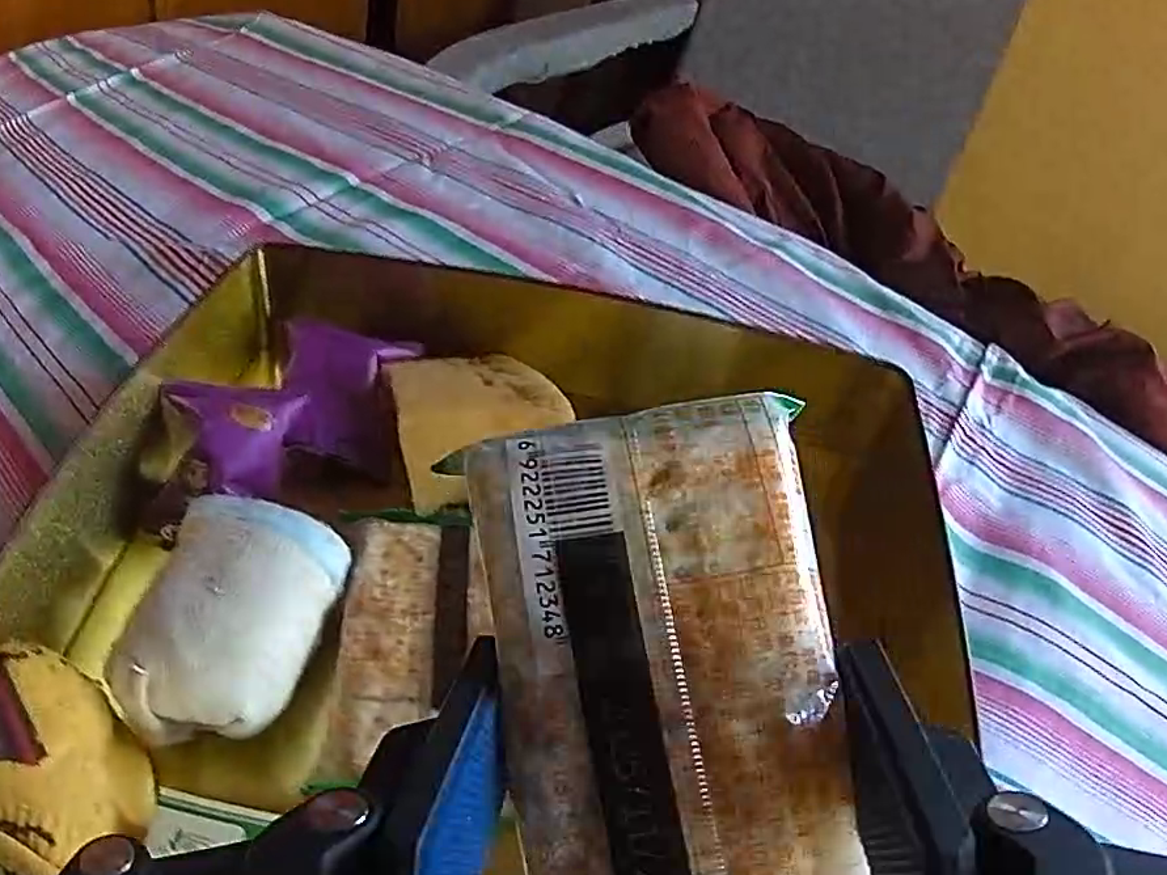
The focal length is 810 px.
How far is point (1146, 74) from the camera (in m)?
0.72
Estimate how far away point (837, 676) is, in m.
0.11
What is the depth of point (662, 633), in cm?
10.8
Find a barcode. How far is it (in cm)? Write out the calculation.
Position in the image: (571, 469)
Edges: (569, 443), (581, 535)
Apparent span = sqrt((581 - 569)^2 + (535 - 443)^2) = 93 px
True span: about 1.4 cm
Depth = focal length * true span / apparent span = 810 * 1.4 / 93 = 12.2 cm
